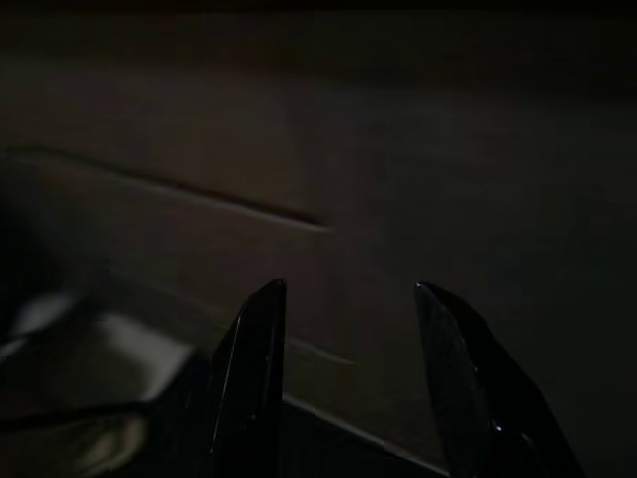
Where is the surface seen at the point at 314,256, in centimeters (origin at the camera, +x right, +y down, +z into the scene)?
(-0.4, 1.6, 40.9)

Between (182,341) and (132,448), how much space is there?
230 mm

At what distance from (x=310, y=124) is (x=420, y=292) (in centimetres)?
21.3

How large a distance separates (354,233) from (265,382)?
0.948 ft

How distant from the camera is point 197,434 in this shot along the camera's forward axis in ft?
0.214

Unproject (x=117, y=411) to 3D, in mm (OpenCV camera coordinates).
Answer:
(-412, 352, 887)

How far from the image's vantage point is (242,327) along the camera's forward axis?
87 millimetres

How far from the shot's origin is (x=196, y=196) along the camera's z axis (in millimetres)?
437

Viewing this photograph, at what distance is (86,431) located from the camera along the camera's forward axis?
874 mm

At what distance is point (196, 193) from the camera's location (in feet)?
1.418

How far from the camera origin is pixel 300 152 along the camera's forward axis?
0.324 metres

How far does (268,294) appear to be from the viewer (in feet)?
0.323

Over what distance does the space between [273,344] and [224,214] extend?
36.6 cm

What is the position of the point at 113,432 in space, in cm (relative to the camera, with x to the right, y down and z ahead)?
(-40.7, 38.3, 85.9)

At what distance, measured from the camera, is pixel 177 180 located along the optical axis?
43.3 centimetres

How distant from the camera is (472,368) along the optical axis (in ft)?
0.261
